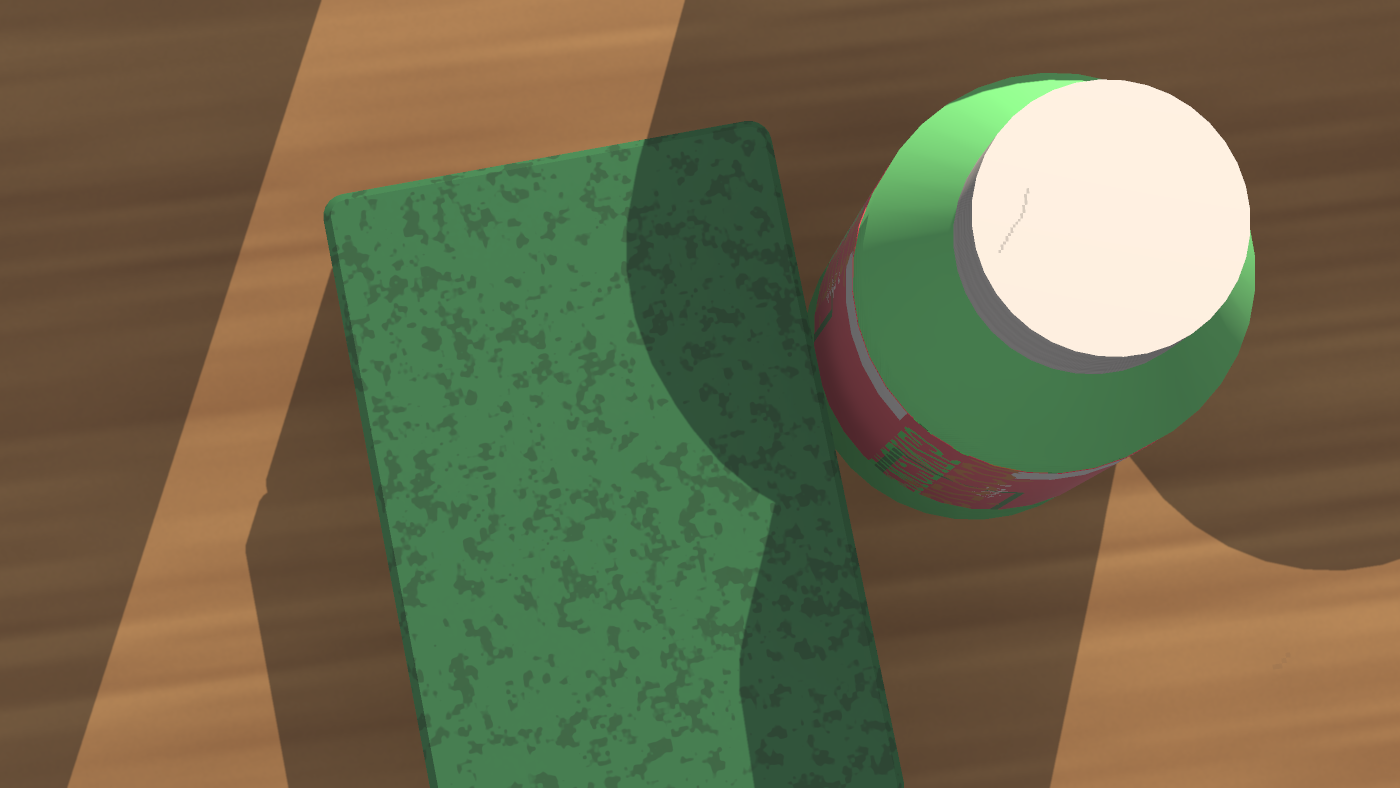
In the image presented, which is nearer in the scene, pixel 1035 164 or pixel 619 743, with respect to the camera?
pixel 1035 164

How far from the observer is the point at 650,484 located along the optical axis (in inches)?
15.33

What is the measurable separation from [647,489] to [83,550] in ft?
0.264

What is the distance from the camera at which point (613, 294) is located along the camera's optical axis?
392 mm

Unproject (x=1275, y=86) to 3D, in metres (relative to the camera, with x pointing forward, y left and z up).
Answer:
(0.436, -0.080, 0.043)

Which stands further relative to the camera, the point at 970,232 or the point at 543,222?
the point at 543,222

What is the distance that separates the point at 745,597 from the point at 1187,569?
0.071 metres

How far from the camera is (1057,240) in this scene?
0.330m

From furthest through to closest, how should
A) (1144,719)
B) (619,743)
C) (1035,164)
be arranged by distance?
(1144,719)
(619,743)
(1035,164)

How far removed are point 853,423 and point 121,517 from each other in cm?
9.9

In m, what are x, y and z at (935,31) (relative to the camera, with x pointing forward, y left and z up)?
(0.433, -0.033, 0.050)

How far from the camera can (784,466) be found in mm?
391

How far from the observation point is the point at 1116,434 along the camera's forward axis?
0.354 m

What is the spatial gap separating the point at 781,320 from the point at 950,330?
4.9cm

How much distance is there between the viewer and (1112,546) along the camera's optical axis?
42.5 cm

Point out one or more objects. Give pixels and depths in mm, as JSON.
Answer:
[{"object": "bottle", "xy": [1033, 293], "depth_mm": 329}]

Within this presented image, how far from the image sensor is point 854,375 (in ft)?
1.254

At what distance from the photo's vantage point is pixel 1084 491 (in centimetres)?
42.6
